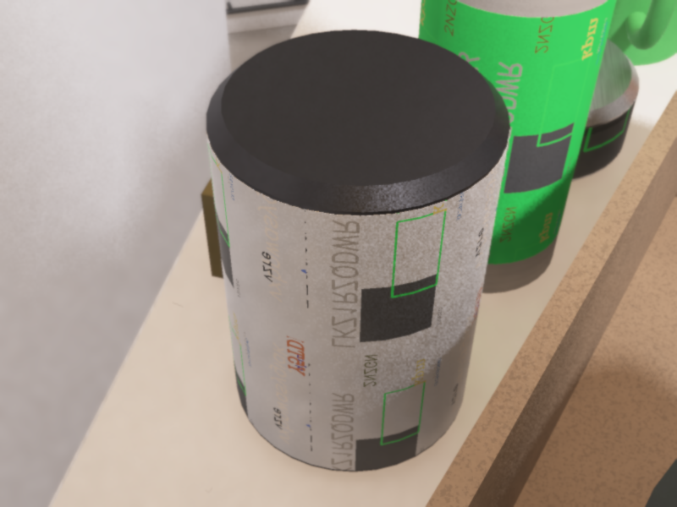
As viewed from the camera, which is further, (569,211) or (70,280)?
(70,280)

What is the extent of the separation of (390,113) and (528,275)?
0.129 metres

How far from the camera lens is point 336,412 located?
23.9 centimetres

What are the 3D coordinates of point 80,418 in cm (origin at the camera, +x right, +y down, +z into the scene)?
(-22.3, 14.3, 76.1)

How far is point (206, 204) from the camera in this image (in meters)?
0.297

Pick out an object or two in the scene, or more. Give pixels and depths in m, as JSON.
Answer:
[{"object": "can", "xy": [355, 238], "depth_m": 0.193}]

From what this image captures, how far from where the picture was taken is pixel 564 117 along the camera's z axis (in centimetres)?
26.8

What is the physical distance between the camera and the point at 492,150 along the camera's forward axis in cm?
20.1

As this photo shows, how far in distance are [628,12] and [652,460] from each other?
23.1 centimetres

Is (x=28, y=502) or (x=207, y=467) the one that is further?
(x=28, y=502)

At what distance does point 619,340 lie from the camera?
0.975ft

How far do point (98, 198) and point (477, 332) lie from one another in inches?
19.45

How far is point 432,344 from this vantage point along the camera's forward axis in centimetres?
22.7

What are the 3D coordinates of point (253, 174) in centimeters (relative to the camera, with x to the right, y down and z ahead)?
(-1.9, -1.8, 19.4)

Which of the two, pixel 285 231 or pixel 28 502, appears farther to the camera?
pixel 28 502

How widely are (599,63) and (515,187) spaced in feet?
0.149

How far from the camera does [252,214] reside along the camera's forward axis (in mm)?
200

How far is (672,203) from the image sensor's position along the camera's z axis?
349 millimetres
